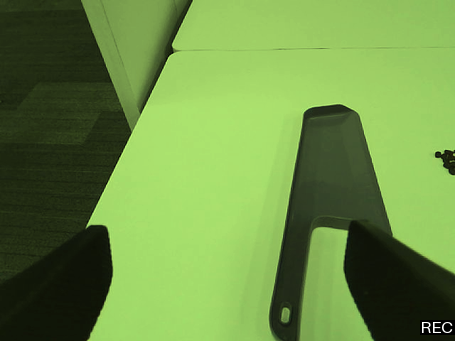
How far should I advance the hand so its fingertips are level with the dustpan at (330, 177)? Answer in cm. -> 32.1 centimeters
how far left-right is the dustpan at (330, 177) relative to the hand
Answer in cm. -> 14.3 centimeters right
